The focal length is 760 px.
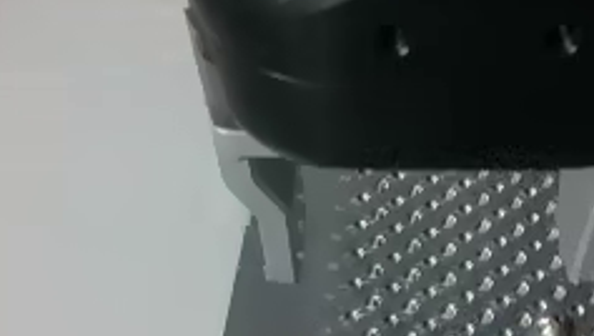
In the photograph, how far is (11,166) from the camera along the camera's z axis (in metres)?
0.461

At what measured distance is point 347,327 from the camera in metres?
0.377

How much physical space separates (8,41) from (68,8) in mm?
51

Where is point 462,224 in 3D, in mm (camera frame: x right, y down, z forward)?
(94, 32, 425)

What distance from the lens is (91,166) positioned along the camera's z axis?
0.461m

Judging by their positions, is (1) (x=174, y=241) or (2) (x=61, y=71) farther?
(2) (x=61, y=71)

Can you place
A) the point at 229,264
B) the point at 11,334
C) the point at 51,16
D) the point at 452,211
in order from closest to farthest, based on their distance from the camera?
the point at 11,334 < the point at 229,264 < the point at 452,211 < the point at 51,16

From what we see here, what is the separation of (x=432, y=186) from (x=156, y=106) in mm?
184

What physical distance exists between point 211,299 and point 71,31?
255 mm

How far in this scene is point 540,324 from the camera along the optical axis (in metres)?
0.205

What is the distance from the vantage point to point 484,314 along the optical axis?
1.273 ft

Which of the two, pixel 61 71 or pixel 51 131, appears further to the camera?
pixel 61 71

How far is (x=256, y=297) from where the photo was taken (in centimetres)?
38.8

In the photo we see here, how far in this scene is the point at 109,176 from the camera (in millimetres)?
455

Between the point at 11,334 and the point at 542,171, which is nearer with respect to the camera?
the point at 11,334

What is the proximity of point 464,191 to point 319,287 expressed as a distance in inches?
4.35

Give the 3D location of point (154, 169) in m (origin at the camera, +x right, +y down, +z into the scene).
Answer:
(-0.083, 0.001, 0.458)

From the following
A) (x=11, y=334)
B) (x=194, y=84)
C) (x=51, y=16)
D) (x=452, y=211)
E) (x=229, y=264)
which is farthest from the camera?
(x=51, y=16)

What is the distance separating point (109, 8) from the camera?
0.576 meters

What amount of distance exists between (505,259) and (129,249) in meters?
0.203

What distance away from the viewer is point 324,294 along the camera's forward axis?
39.0cm

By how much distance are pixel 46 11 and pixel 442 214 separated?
1.060ft

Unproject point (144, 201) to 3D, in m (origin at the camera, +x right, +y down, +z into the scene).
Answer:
(-0.085, 0.019, 0.439)
